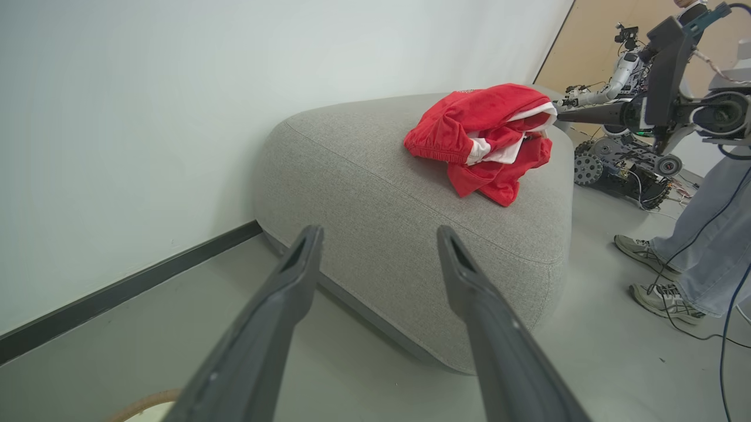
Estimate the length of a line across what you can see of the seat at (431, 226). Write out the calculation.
True span: about 53.6 cm
Opposite edges: (252, 174), (567, 266)
Span in pixels = sqrt((567 - 252)^2 + (266 - 174)^2) = 328 px
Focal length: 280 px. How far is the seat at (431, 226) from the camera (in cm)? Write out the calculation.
Depth = focal length * true span / span in pixels = 280 * 53.6 / 328 = 45.8 cm
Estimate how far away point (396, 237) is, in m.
0.41
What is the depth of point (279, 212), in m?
0.52
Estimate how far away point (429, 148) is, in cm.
38.2
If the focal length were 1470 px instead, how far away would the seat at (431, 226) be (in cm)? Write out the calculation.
Depth = focal length * true span / span in pixels = 1470 * 53.6 / 328 = 240.2 cm
